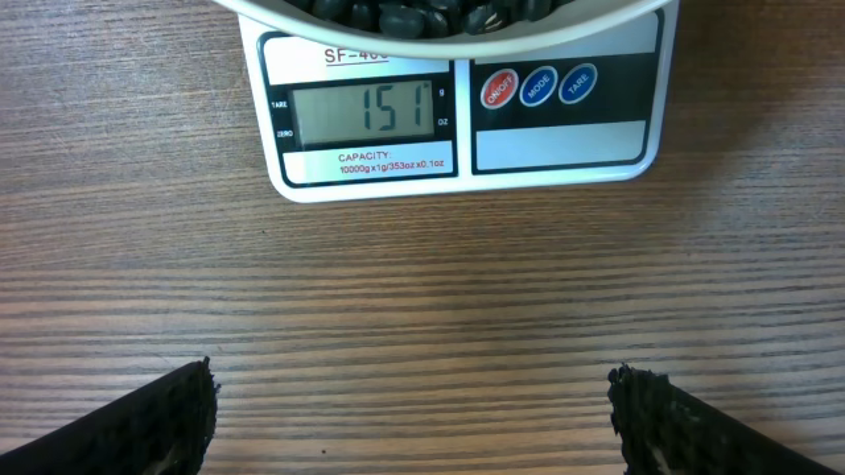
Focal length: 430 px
Prompt: How far away does the display sit from the point where this was shot (inches)? No need to be exact. Reply in plain English.
Response: About 6 inches from the camera.

Prompt: Could a parallel gripper set to 0.3 inches close around the display? Reply YES or NO.
Response: NO

Prompt: What would a ruler say the display is, lengthwise (inches)? No need to be exact. Reply in plain English.
Response: Roughly 2 inches.

